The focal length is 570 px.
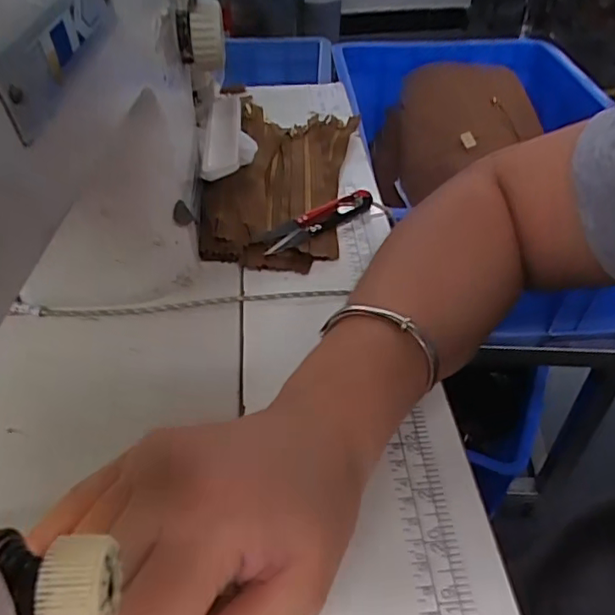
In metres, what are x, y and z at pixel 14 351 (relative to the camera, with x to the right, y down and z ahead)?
(-0.167, 0.025, 0.322)

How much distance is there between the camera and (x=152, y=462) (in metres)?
0.19

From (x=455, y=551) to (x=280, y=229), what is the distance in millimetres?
241

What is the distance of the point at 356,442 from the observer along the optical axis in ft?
0.74

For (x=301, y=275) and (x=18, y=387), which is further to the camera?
(x=301, y=275)

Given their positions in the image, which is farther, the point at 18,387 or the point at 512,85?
the point at 512,85

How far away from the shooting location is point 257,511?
0.576 feet

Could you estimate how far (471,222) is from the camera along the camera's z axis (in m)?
0.31

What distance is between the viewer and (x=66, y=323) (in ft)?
1.15

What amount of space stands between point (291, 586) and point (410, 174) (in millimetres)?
653

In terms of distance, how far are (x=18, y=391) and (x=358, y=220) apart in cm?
25.4

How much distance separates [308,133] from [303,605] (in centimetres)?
41.3

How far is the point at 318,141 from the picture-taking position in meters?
0.50

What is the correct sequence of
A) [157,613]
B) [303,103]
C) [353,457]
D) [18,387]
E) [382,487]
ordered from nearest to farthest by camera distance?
[157,613], [353,457], [382,487], [18,387], [303,103]

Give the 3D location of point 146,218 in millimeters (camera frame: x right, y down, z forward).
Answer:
(-92, -51, 322)

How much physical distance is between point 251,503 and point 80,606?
71mm

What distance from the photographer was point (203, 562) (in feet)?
0.55

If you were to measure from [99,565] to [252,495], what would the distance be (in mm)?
68

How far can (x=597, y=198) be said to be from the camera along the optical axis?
0.948ft

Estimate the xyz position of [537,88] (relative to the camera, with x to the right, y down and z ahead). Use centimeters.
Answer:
(34.3, -32.6, 84.3)

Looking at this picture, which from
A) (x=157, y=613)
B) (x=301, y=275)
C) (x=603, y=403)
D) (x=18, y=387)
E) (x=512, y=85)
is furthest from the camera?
(x=512, y=85)

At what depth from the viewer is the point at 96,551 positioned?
11.8 cm

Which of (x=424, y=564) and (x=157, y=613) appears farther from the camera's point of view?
(x=424, y=564)
